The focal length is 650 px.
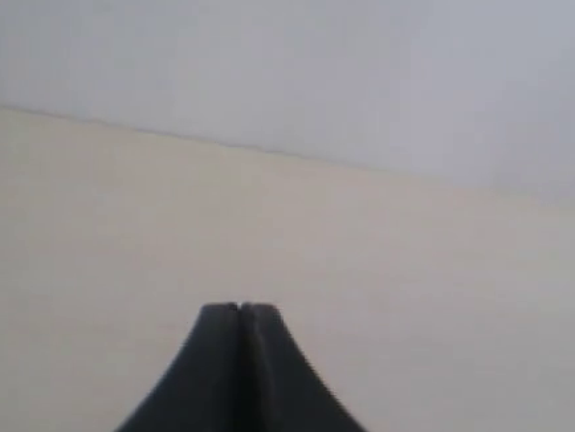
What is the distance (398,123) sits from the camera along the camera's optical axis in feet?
2.649

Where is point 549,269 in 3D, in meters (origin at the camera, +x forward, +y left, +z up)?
(0.784, -0.298, -0.060)

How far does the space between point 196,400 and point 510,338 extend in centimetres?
60.9

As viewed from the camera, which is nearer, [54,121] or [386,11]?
[54,121]

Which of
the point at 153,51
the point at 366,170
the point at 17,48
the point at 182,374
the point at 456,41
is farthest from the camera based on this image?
the point at 366,170

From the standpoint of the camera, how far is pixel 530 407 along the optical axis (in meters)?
0.577

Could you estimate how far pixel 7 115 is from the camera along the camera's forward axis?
23.99 inches

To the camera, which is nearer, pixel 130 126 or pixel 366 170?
pixel 130 126

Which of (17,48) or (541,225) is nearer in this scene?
(17,48)

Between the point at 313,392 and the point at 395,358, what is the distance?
1.594 ft

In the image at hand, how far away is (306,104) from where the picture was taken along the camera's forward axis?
0.747m

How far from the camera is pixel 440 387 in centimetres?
55.1

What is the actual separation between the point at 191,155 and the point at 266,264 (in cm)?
16.5

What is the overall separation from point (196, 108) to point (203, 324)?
617 mm

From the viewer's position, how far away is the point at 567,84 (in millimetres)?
843

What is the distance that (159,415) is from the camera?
0.080 m

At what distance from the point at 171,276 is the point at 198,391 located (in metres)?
0.449

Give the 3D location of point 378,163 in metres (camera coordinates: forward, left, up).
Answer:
(0.845, -0.116, 0.068)

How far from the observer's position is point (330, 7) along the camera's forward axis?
67.0 cm

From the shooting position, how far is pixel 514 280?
0.735m

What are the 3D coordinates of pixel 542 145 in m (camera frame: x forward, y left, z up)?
(0.904, -0.340, 0.096)

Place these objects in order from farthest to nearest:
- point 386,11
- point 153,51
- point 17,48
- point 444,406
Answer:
point 386,11
point 153,51
point 17,48
point 444,406

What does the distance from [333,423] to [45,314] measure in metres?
0.408
